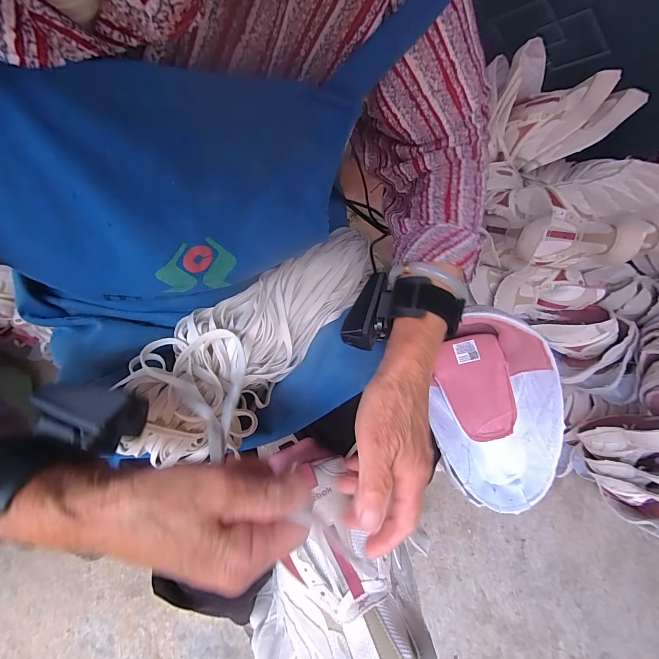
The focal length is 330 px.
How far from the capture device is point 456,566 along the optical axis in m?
0.667

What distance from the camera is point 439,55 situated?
0.219 metres

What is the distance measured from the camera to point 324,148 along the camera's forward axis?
227 millimetres

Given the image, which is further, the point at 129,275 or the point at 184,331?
the point at 184,331

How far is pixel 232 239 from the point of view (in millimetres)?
281

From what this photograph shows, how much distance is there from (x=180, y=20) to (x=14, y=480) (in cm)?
23.4

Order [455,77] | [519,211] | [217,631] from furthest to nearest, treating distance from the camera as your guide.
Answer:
1. [217,631]
2. [519,211]
3. [455,77]

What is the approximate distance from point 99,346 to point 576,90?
81.7cm

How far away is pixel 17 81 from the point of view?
0.146 meters

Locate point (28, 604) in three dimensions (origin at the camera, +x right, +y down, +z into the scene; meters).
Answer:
(-0.574, 0.525, 0.633)

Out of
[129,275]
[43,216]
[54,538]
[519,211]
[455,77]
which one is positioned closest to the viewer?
[54,538]

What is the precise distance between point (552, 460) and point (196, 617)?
2.308ft

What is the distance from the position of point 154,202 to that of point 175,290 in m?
0.091

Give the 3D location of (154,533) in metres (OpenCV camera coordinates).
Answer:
(-0.084, 0.098, 0.160)

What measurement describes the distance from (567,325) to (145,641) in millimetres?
985

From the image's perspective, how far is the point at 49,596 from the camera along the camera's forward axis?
2.098ft

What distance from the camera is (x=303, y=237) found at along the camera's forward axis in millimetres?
315

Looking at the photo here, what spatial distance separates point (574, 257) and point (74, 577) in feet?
3.596

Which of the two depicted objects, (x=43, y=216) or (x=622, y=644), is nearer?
(x=43, y=216)

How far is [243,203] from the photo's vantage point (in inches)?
10.17

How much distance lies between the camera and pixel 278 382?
368 millimetres

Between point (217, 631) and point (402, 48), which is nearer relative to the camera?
point (402, 48)

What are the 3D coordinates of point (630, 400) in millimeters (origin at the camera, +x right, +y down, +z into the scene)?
(539, 127, 594)
